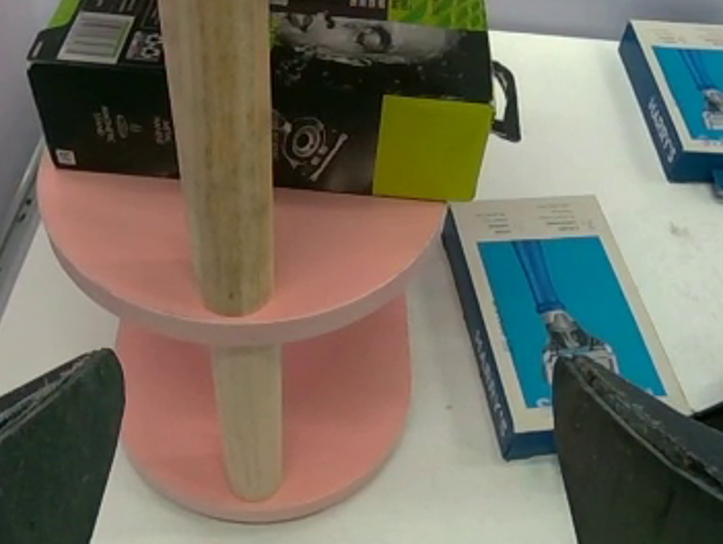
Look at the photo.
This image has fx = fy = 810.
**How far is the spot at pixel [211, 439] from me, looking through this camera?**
45.4 centimetres.

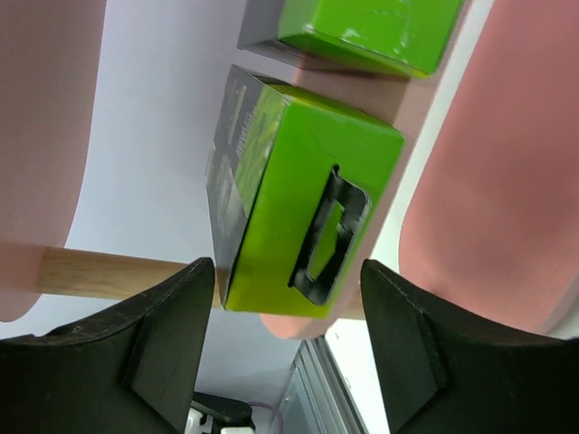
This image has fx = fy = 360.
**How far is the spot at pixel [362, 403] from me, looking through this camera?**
44.9 centimetres.

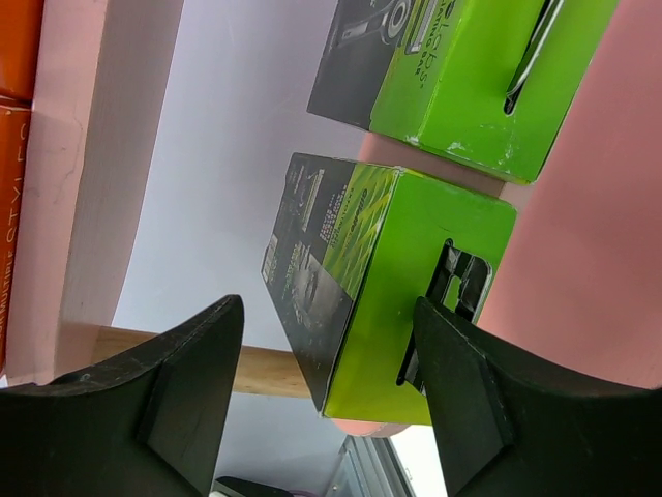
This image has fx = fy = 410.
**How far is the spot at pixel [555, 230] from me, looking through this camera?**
33.6 centimetres.

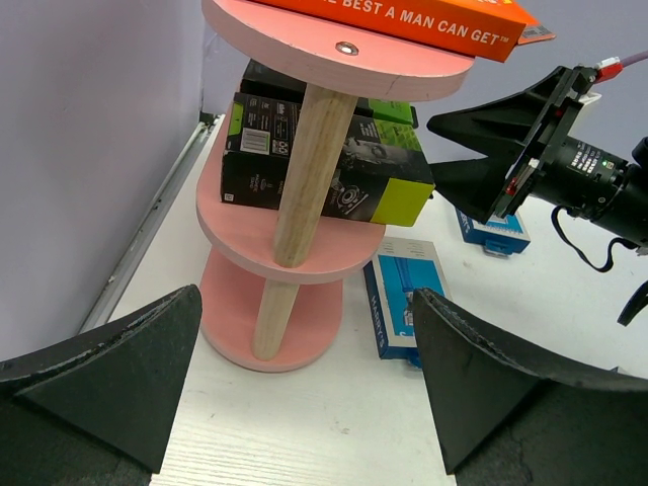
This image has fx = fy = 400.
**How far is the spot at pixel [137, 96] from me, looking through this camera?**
48.5 centimetres.

